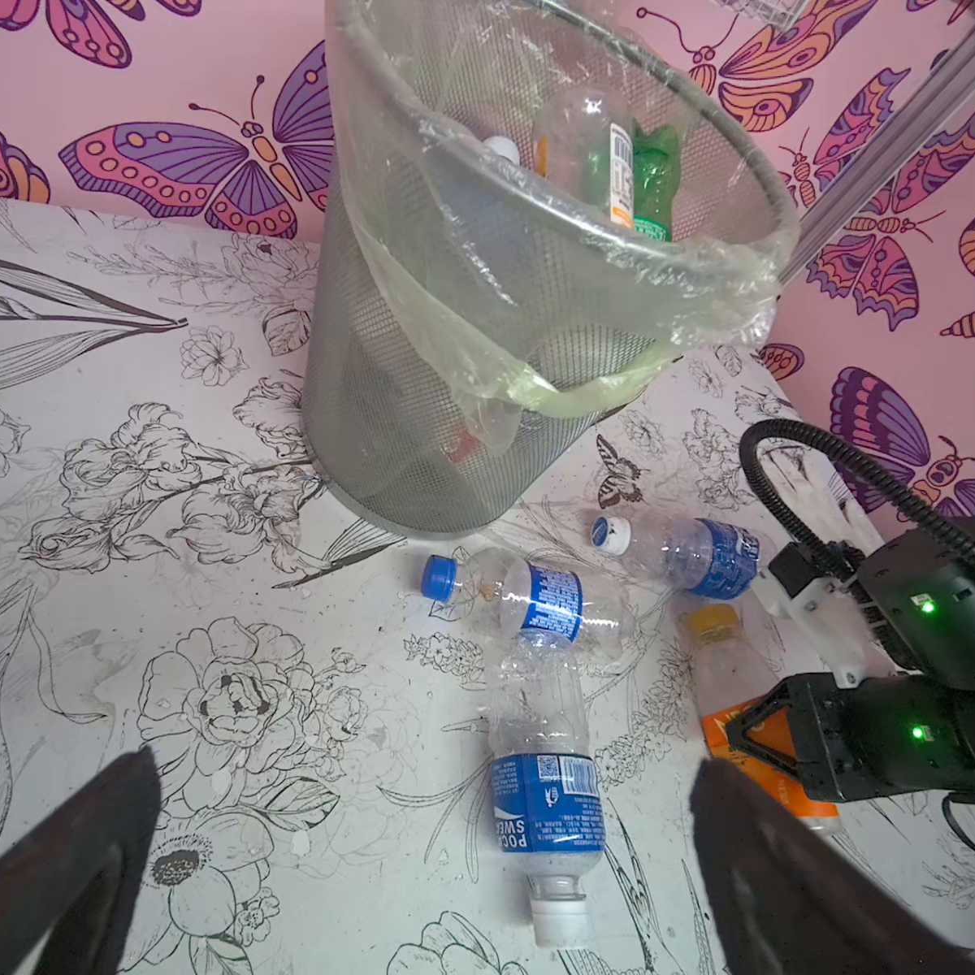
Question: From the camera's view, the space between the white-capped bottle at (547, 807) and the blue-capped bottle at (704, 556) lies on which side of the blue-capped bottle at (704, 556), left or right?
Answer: left

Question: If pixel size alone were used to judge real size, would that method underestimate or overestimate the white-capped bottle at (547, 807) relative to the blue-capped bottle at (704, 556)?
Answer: overestimate

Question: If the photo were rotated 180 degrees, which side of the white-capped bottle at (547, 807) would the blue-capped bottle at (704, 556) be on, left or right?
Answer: left

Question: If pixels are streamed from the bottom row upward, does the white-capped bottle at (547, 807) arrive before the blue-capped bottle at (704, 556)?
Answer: yes

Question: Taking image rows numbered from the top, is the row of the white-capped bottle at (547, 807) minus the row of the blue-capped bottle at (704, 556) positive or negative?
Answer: positive

